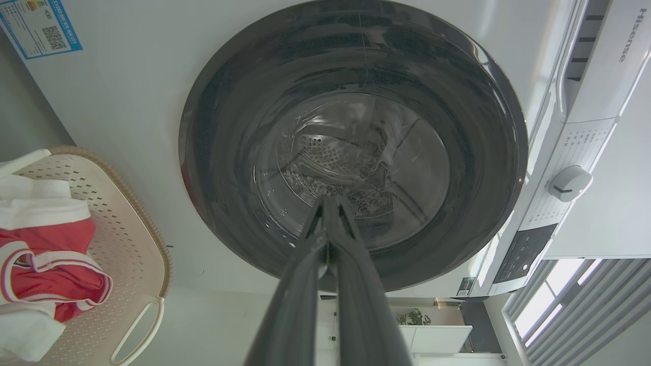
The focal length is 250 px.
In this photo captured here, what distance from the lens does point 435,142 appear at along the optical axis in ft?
1.145

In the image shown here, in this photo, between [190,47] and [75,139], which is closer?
[190,47]

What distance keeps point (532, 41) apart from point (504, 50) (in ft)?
0.099

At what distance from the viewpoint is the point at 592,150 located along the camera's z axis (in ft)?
1.111

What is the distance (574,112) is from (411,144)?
8.18 inches

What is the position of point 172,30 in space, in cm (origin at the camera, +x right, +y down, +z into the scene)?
(-18.5, -19.7, 29.1)

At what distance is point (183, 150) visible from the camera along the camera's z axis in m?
0.351

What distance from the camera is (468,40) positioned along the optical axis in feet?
0.817

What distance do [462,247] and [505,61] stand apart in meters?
0.275

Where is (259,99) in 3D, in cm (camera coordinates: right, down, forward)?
(-8.7, -12.3, 32.3)

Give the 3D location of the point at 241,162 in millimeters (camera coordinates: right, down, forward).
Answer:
(-129, -48, 379)

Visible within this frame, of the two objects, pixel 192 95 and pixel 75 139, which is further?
pixel 75 139

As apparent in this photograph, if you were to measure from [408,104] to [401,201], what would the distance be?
177 millimetres

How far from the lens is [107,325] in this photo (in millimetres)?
390

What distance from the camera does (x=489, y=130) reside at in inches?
11.80

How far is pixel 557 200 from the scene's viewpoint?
39.4 centimetres

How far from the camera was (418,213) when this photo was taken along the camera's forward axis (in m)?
0.428

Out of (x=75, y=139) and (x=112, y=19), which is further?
(x=75, y=139)

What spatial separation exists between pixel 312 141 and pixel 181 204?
0.883 ft

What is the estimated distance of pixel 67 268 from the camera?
336 millimetres

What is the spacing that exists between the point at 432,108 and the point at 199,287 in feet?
2.153
